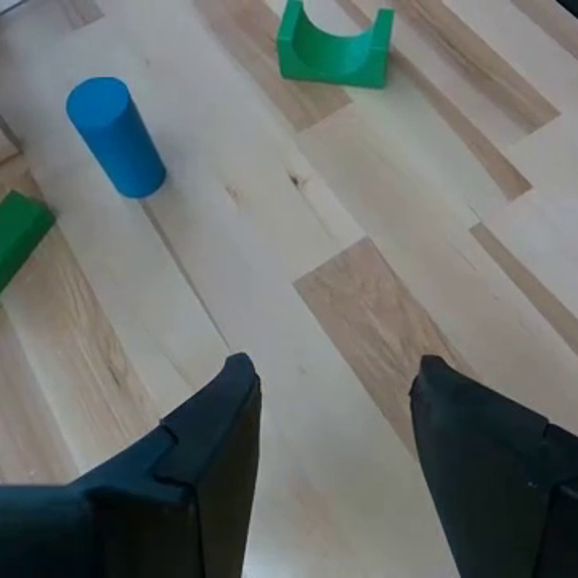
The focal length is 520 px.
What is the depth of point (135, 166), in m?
0.261
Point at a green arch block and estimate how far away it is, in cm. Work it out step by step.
Position in the image: (321, 56)
Edges: (278, 37), (387, 49)
Span in pixels = sqrt((387 - 278)^2 + (49 - 37)^2) = 110 px
Actual span: about 5.8 cm
Depth = focal length * actual span / span in pixels = 520 * 5.8 / 110 = 27.4 cm
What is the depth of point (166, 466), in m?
0.062
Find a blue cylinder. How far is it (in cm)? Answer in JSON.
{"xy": [105, 114], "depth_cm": 23.0}
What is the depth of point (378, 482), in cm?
22.5
